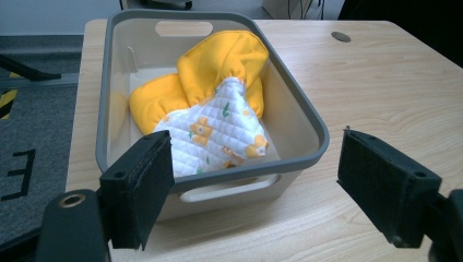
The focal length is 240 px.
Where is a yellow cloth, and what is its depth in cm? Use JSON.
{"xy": [230, 55], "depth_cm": 25.5}
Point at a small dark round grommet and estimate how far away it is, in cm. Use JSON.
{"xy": [340, 35], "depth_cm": 57.3}
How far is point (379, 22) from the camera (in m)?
0.674
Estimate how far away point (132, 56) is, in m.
0.342
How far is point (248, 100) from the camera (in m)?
0.282
